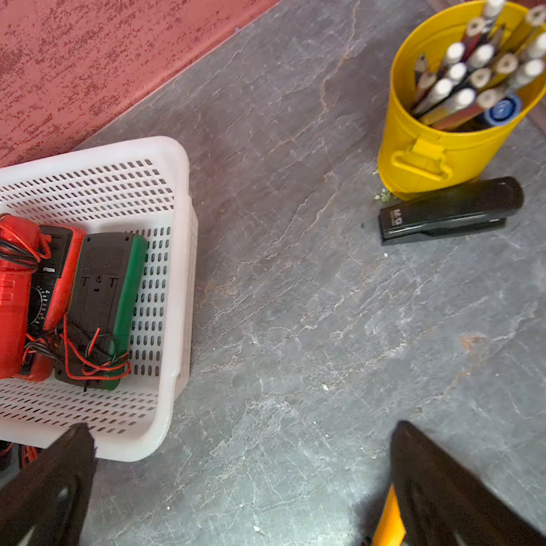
**Question:** Estimate the camera's range to the black stapler. No need to be exact.
**Answer:** 10 inches

**Question:** Tool tip moves 3 inches along its heading. Still short of the yellow cup afterwards? (Y/N)
**Answer:** Y

**Question:** how far from the basket at 116,186 are the gripper tips right now
No need to be exact.
**Answer:** 13 inches

**Question:** From the gripper's perspective, how far above or below its aim is the yellow cup? No need to be exact.
**Answer:** 2 inches up

